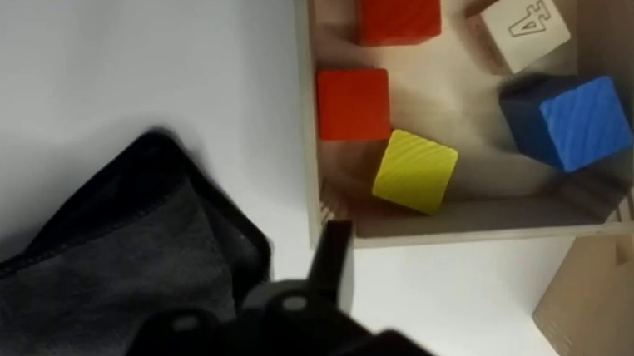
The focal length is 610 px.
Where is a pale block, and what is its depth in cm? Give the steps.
Location: (527, 26)
Opposite edges: (493, 44), (556, 7)
Apparent size = √((556 - 493)² + (44 - 7)²) = 73 px
True size ≈ 3.1 cm
Depth = focal length × true size / apparent size = 610 × 3.1 / 73 = 25.9 cm
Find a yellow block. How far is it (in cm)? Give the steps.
Location: (414, 172)
Opposite edges: (381, 160), (447, 185)
Apparent size = √((447 - 381)² + (185 - 160)²) = 71 px
True size ≈ 3.1 cm
Depth = focal length × true size / apparent size = 610 × 3.1 / 71 = 26.6 cm
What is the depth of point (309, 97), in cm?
23.6
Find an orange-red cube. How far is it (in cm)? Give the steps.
Location: (354, 105)
Opposite edges: (352, 69), (354, 141)
Apparent size = √((354 - 352)² + (141 - 69)²) = 72 px
True size ≈ 3.0 cm
Depth = focal length × true size / apparent size = 610 × 3.0 / 72 = 25.4 cm
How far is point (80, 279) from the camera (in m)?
0.238
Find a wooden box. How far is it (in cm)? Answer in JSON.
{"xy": [477, 234], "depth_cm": 23.8}
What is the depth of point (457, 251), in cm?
30.5
